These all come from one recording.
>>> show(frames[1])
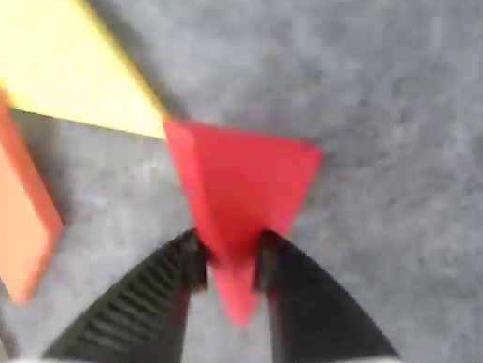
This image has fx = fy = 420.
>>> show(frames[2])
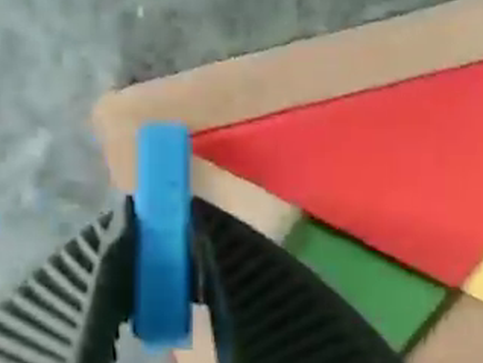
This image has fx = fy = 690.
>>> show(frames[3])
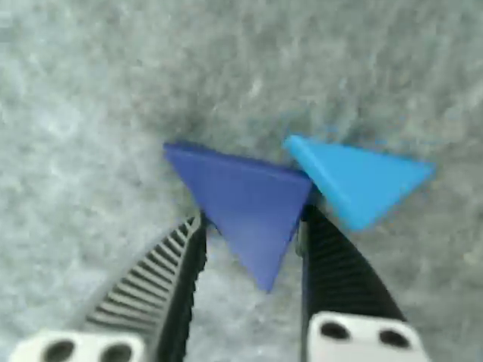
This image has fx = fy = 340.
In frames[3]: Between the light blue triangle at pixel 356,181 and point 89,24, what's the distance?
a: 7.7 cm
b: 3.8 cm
a
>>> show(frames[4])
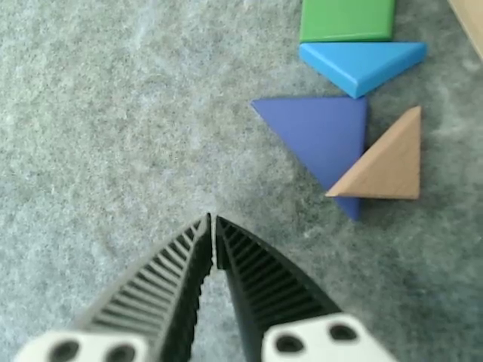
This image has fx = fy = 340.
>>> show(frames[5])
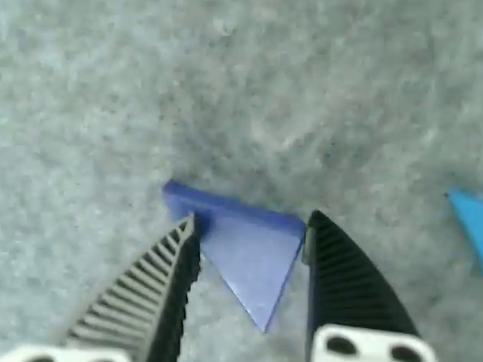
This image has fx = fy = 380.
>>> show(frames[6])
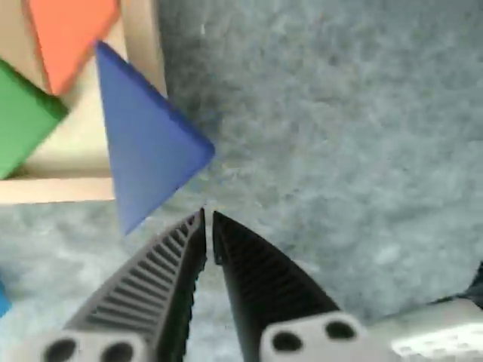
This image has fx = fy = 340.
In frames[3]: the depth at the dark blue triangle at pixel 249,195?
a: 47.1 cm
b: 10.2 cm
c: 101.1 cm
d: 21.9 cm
b
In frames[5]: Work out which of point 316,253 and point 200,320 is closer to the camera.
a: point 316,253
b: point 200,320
a
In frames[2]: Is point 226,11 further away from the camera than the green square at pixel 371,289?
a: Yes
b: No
b
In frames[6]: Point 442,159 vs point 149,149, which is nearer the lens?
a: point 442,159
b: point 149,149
b
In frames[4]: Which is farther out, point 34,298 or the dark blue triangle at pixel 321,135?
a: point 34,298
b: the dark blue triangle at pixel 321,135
a
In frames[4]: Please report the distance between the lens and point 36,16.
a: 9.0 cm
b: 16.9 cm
b
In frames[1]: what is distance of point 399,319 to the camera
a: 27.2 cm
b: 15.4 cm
b
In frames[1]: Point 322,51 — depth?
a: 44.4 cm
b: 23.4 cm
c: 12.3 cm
c
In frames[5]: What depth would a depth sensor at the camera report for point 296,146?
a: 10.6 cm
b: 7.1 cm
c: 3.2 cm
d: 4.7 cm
a
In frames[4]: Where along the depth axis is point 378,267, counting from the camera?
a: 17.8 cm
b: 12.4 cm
b
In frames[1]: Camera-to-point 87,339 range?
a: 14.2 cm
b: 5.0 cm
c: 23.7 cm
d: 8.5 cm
d
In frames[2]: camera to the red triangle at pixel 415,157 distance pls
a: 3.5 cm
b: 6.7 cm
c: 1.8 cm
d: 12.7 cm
d
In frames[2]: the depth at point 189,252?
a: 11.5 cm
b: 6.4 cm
a
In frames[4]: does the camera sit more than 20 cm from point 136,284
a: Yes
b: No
b
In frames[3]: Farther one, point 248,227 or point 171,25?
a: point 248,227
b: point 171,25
a
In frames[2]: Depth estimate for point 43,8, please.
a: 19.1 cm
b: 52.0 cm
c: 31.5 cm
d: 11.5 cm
d
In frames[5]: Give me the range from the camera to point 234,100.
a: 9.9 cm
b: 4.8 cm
a
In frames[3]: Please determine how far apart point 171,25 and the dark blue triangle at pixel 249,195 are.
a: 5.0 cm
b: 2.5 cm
a
